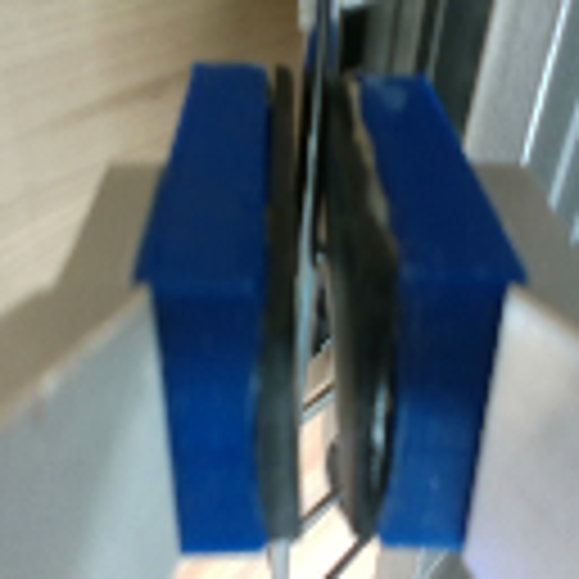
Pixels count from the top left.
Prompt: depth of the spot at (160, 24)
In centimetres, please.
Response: ~16.8 centimetres

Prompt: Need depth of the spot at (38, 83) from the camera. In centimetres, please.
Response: ~15.1 centimetres

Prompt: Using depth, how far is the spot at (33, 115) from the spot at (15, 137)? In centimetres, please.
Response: ~0.7 centimetres

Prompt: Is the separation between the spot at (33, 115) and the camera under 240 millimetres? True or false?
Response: true

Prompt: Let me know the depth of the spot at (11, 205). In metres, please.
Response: ~0.158 metres

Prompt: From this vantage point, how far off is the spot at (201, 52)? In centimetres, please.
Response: ~18.2 centimetres

